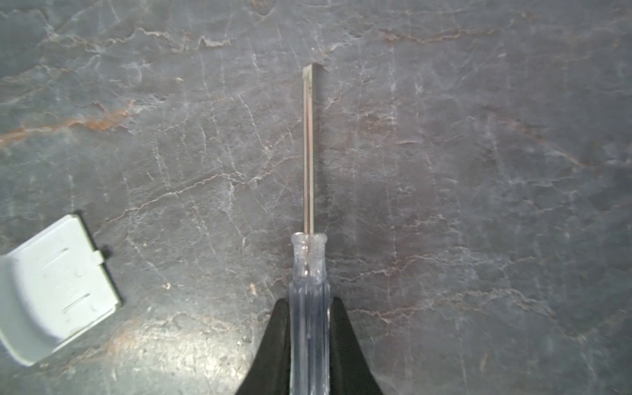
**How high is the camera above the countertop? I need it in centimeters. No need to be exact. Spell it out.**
eleven centimetres

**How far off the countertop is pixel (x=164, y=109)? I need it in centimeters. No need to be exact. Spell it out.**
zero centimetres

